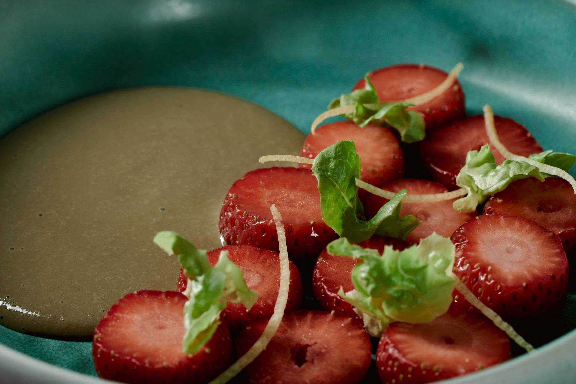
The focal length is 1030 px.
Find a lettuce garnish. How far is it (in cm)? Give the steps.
Position in the image: (399, 281)
Edge pixels: (340, 287), (452, 277)
Span in the image = √((452 − 340)² + (287 − 277)²) = 112 px
Physical span ≈ 2.3 cm
Distance from the camera = focal length × physical span / span in the image = 1030 × 2.3 / 112 = 21.2 cm
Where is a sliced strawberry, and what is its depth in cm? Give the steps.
Position in the image: (256, 281)
Edge pixels: (181, 270), (301, 299)
Span in the image = √((301 − 181)² + (299 − 270)²) = 123 px
Physical span ≈ 2.7 cm
Distance from the camera = focal length × physical span / span in the image = 1030 × 2.7 / 123 = 22.6 cm
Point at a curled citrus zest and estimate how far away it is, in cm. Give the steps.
Position in the image: (370, 186)
Edge pixels: (259, 158), (463, 194)
Span in the image = √((463 − 259)² + (194 − 158)²) = 207 px
Physical span ≈ 5.0 cm
Distance from the camera = focal length × physical span / span in the image = 1030 × 5.0 / 207 = 24.9 cm
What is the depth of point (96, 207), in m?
0.275
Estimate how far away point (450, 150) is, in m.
0.273
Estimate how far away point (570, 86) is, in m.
0.309
